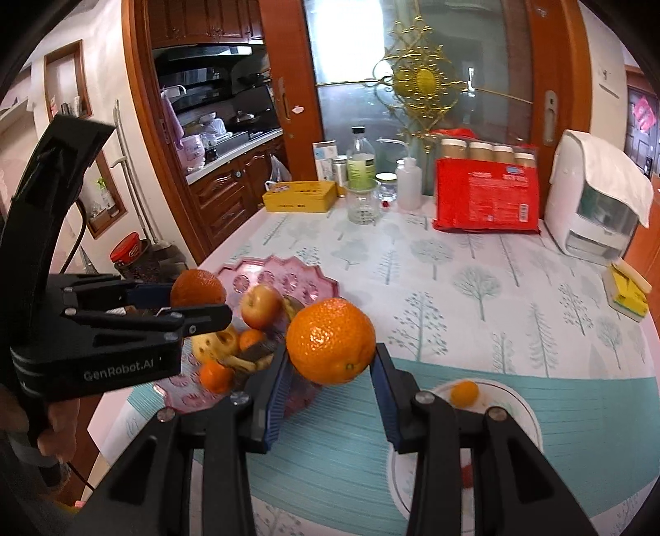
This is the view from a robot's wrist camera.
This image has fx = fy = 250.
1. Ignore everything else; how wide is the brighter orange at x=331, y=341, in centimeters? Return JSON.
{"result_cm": 3.9}
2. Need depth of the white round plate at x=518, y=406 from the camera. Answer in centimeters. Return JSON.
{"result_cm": 22.6}
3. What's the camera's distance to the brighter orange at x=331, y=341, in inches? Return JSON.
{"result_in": 3.9}
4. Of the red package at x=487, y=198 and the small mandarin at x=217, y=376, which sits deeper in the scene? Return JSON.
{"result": "red package"}
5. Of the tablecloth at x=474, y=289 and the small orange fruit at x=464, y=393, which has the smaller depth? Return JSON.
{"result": "small orange fruit"}
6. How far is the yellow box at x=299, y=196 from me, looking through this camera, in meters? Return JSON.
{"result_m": 0.607}
